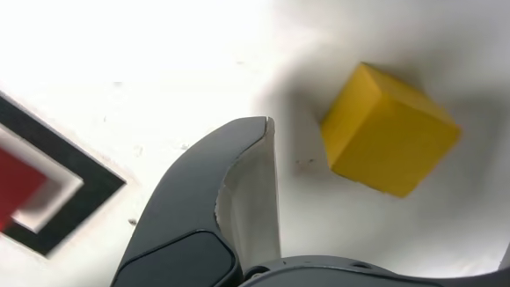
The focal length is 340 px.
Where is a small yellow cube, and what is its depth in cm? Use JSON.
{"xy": [389, 129], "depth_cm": 13.8}
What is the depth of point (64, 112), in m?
0.18
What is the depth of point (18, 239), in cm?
22.7
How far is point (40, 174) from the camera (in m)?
0.20
